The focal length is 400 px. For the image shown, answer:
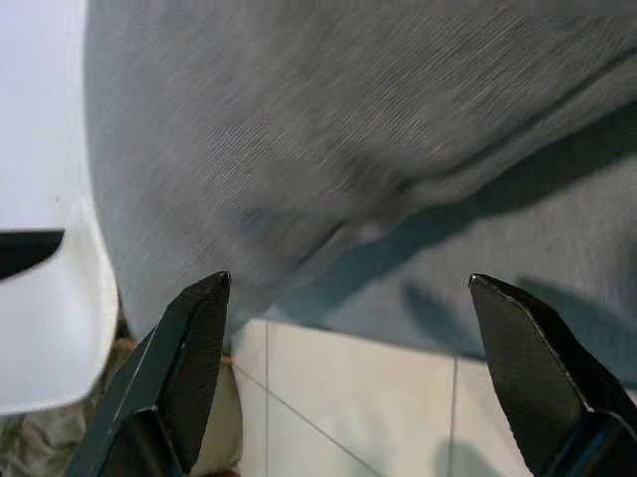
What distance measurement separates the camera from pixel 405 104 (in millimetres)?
85

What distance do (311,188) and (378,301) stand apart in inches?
6.20

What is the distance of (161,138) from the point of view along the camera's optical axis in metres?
0.13

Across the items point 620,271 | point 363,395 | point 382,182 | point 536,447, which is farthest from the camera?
point 363,395

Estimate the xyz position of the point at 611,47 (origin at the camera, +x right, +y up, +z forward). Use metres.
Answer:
(0.058, 0.037, 0.079)

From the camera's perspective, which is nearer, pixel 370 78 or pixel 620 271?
pixel 370 78

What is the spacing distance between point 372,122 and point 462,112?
0.02 metres

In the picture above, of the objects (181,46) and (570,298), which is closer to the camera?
(181,46)

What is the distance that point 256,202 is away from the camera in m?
0.11

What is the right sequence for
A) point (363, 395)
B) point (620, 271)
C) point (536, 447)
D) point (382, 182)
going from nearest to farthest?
point (536, 447) → point (382, 182) → point (620, 271) → point (363, 395)

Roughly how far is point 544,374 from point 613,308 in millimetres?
103

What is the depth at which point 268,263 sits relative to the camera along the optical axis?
0.12m

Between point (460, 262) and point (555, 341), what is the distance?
124 millimetres

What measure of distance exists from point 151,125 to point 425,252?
0.14 meters

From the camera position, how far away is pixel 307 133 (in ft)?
0.33

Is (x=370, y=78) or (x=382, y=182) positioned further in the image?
(x=382, y=182)

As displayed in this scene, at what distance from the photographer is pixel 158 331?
3.21 inches

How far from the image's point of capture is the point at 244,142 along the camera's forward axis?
105 millimetres

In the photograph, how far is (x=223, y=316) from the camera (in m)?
0.10

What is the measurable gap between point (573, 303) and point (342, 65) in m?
0.14

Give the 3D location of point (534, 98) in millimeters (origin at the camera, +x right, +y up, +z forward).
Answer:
(47, 29, 87)

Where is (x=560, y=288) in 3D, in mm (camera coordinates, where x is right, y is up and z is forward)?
(100, -23, 166)

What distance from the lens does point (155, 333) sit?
0.08m
